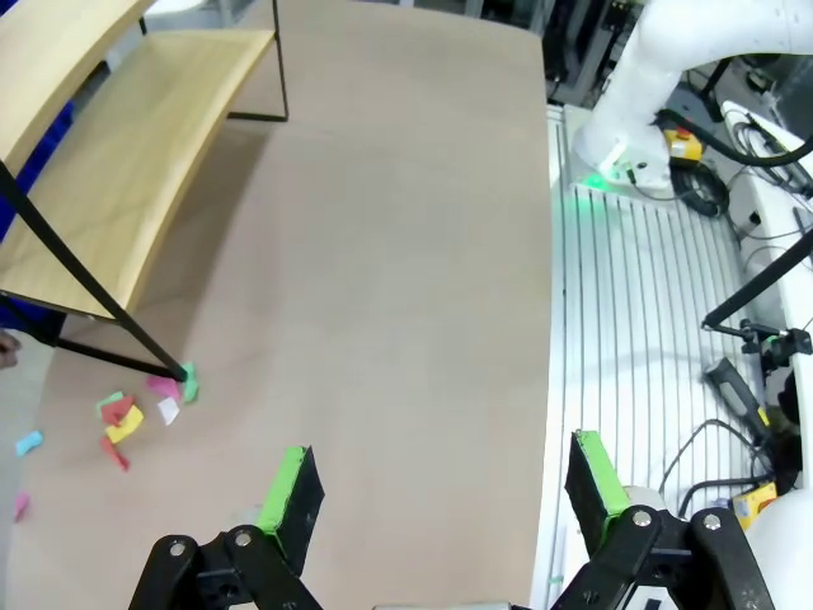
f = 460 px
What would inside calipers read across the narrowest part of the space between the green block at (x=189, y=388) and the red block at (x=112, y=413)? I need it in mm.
59 mm
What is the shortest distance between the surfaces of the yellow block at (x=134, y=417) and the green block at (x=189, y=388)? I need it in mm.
50 mm
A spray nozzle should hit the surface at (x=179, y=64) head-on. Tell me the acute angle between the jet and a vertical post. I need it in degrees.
1°
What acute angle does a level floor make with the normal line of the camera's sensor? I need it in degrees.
64°
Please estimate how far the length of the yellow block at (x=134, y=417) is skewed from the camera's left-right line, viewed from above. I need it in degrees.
44°
